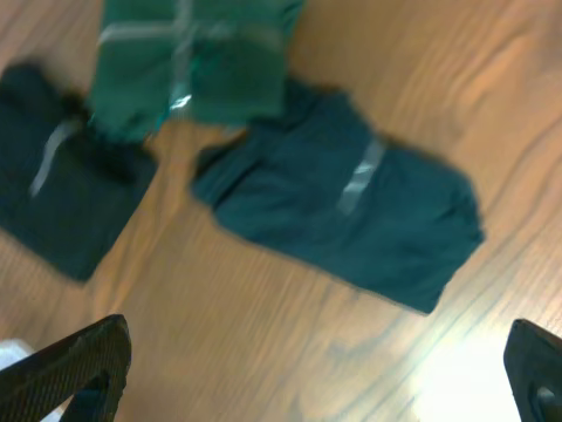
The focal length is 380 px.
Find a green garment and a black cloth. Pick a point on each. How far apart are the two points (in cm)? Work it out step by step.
Green garment: pixel (235, 65), depth ≈ 29.8 cm
Black cloth: pixel (395, 246), depth ≈ 29.2 cm
Gap across the image ≈ 18.8 cm
Depth gap = 29.8 - 29.2 = 0.6 cm
Total distance = √(gap across the image² + depth gap²) = √(18.8² + 0.6²) = 18.8 cm
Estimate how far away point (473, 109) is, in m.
0.315
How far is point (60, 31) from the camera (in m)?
0.367
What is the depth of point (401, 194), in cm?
28.9
